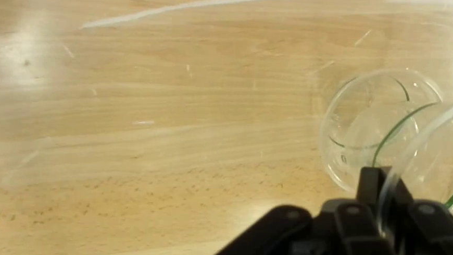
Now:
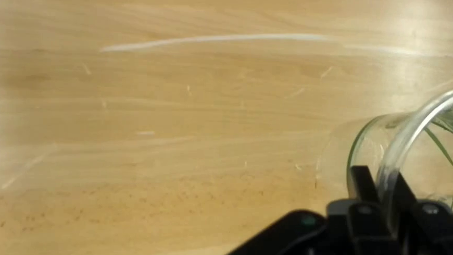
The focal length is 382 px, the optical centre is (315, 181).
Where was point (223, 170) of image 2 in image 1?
[235, 160]
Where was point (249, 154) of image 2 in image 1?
[266, 142]
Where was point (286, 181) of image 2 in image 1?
[310, 171]
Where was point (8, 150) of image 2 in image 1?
[1, 145]
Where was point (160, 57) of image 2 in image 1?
[150, 31]
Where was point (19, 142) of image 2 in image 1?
[10, 136]
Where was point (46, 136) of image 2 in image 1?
[37, 129]
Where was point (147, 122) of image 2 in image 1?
[144, 110]
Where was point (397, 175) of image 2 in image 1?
on the gripper
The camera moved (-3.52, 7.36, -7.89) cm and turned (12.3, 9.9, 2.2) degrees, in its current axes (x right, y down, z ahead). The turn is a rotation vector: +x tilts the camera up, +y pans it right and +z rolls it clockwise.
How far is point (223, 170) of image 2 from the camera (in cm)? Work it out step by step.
Match in image 1: (235, 160)
Lens distortion: small
With the camera's turn undone = (235, 160) rotated by (-12.3, -9.9, -2.2) degrees = (162, 249)
Parallax in y = 249 - 170 = 79 px
Pixels from centre = 249 - 181 = 68 px
Depth = (focal length × move down - pixels from centre × move ahead) / parallax = (382 × 7.36 - 68 × (-7.89)) / 79 = (2811.52 - (-536.52)) / 79 = 3348.04 / 79 = 42.4 cm
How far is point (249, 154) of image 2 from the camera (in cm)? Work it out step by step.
Match in image 1: (266, 142)
Lens distortion: small
With the camera's turn undone = (266, 142) rotated by (-12.3, -9.9, -2.2) degrees = (196, 228)
Parallax in y = 228 - 154 = 74 px
Pixels from centre = 228 - 181 = 47 px
Depth = (focal length × move down - pixels from centre × move ahead) / parallax = (382 × 7.36 - 47 × (-7.89)) / 74 = (2811.52 - (-370.83)) / 74 = 3182.35 / 74 = 43.0 cm
